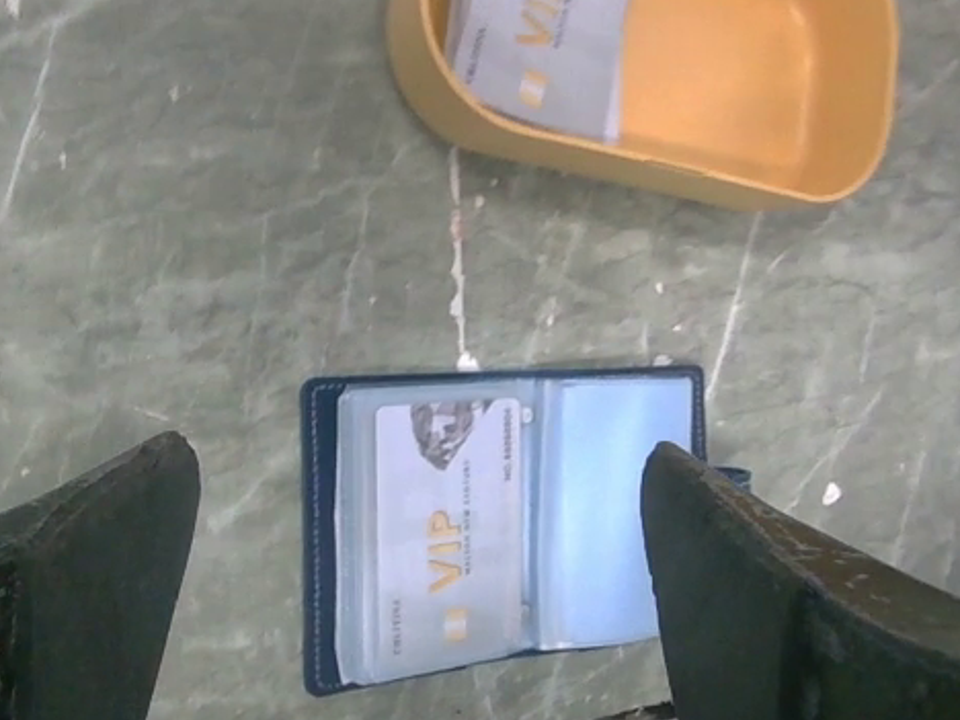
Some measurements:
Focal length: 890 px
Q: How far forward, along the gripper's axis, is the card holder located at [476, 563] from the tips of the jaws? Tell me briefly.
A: About 5.2cm along the axis.
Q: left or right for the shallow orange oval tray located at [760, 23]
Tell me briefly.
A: For the shallow orange oval tray, it's right.
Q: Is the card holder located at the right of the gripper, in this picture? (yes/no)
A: yes
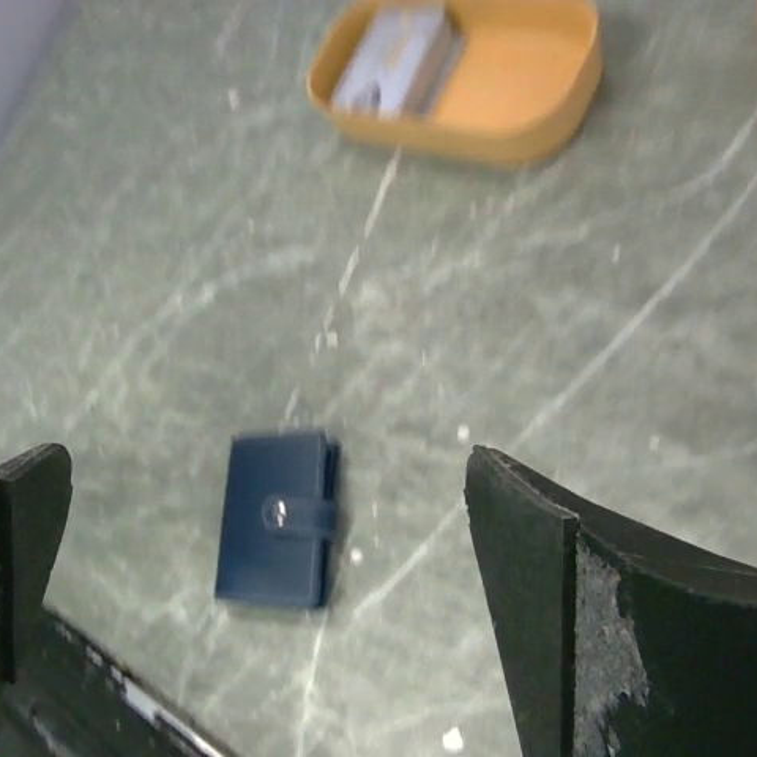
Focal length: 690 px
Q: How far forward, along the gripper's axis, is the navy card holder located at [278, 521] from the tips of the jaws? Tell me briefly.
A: About 11.4cm along the axis.
